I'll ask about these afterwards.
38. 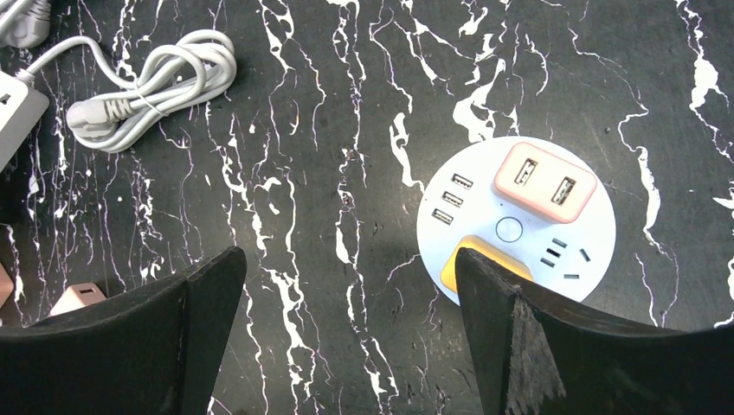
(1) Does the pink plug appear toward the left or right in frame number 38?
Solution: Right
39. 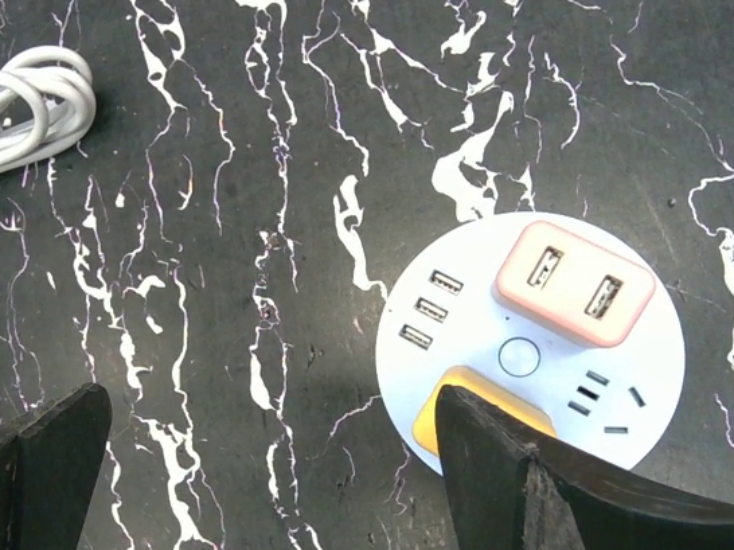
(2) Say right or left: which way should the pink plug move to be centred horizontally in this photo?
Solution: Left
